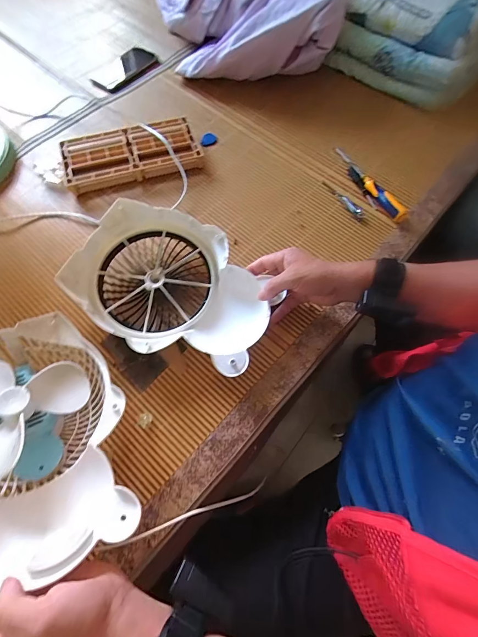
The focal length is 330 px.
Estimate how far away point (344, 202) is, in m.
0.630
